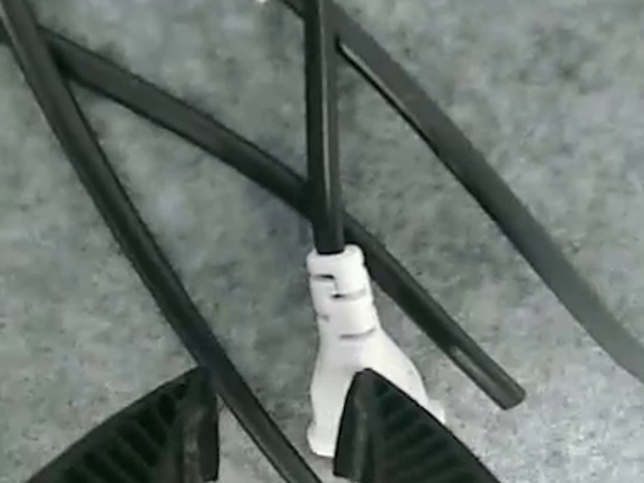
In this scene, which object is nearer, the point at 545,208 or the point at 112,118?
the point at 112,118

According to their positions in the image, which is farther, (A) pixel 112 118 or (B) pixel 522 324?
(B) pixel 522 324

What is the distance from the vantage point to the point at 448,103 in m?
0.141

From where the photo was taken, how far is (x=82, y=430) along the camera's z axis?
0.468 feet

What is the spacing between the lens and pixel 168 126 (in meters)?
0.126

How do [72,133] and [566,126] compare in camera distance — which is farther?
[566,126]

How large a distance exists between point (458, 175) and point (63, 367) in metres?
0.083

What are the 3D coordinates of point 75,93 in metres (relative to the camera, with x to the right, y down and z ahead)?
(-0.040, -0.024, 0.122)

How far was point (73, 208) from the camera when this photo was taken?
12.7 cm

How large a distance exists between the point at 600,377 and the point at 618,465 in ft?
0.092

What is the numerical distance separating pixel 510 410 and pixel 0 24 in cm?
13.0

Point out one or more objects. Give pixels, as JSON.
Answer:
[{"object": "black cord", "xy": [150, 266]}]

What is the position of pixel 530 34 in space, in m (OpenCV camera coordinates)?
(0.037, -0.037, 0.142)

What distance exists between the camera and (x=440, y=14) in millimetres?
135

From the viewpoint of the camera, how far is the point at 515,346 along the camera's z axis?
6.55 inches

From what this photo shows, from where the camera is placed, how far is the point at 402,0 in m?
0.132

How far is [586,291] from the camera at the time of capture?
0.546 feet

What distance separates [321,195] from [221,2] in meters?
0.037
